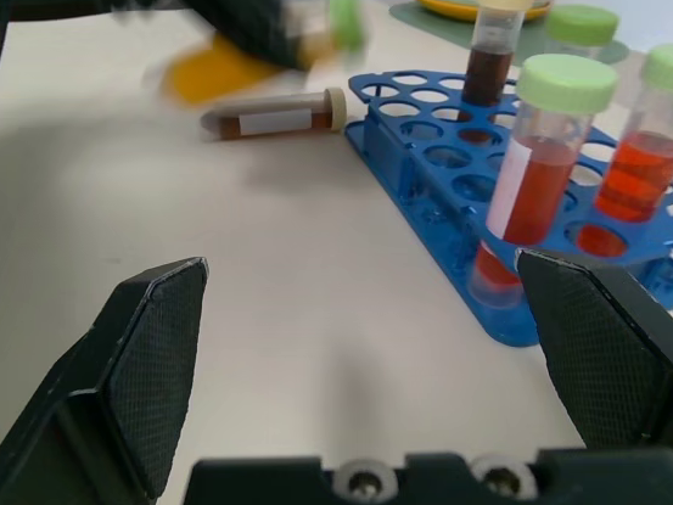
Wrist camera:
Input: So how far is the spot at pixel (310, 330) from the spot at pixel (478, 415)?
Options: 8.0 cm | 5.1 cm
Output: 8.0 cm
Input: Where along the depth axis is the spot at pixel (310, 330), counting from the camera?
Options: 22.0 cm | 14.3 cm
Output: 22.0 cm
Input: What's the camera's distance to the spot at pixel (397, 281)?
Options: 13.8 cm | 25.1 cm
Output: 25.1 cm
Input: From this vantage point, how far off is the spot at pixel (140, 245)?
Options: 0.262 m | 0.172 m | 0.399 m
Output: 0.262 m
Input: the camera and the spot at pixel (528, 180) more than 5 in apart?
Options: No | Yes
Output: Yes
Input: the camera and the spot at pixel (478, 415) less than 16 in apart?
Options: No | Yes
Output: Yes
